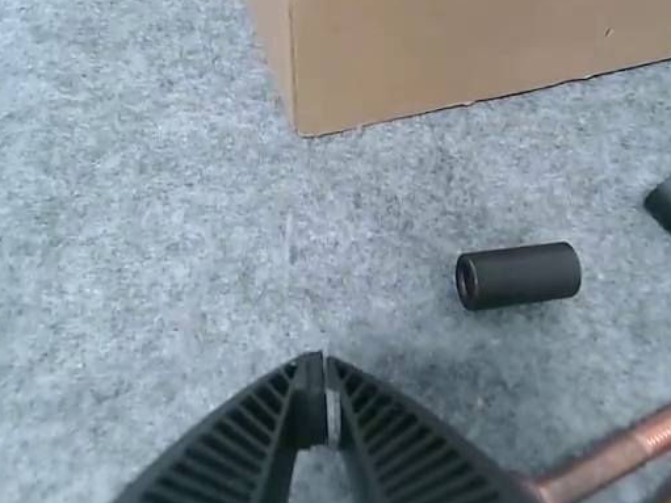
Query: Where along the depth axis is the spot at pixel (311, 104), counting from the camera?
1. 43 cm
2. 90 cm
3. 20 cm
Result: 3
Query: Out of the spot at pixel (194, 294) and the spot at pixel (650, 151), which one is the farther away?
1. the spot at pixel (194, 294)
2. the spot at pixel (650, 151)
Result: 2
Query: Work out how far the spot at pixel (506, 124) is from the spot at pixel (194, 294).
1. 6 cm
2. 13 cm
3. 9 cm
Result: 2
Query: Let me know the depth of the spot at pixel (532, 125).
1. 22 cm
2. 74 cm
3. 41 cm
Result: 1
Query: Depth of the spot at pixel (378, 226) from the viewer?
1. 20 cm
2. 38 cm
Result: 1
Query: Would you say the spot at pixel (506, 124) lies more than 10 cm from where the camera is?
1. No
2. Yes
Result: 2
Query: Range to the spot at pixel (282, 374)?
1. 28 cm
2. 12 cm
3. 18 cm
4. 43 cm
Result: 2
